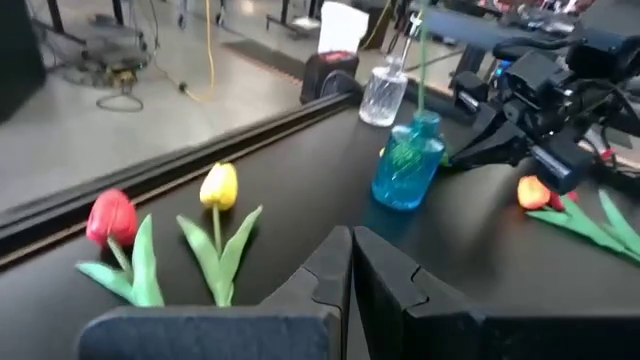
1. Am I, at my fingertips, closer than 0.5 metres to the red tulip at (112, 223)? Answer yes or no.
yes
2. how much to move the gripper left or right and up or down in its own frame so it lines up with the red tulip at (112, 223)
0.173 metres left / 0.059 metres down
